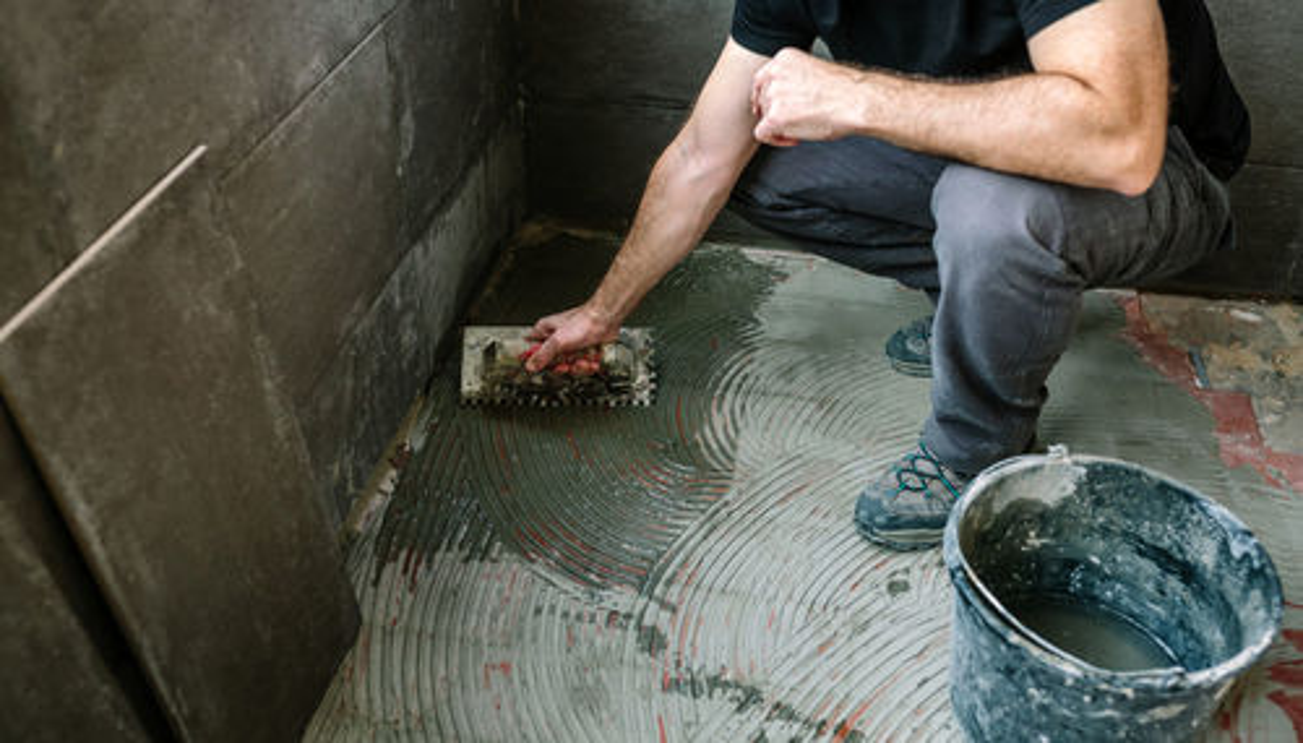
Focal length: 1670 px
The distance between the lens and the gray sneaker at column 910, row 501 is 2.1m.
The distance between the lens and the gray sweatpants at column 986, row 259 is 1.9m.
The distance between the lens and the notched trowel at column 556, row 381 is 2.3m.
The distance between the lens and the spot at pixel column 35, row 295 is 1.5m.
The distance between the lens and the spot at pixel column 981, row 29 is 2.0m.
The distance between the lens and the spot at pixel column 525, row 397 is 2.3m.
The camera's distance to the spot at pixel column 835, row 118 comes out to 2.0m.
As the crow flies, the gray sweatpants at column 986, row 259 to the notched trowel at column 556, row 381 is 0.7m.
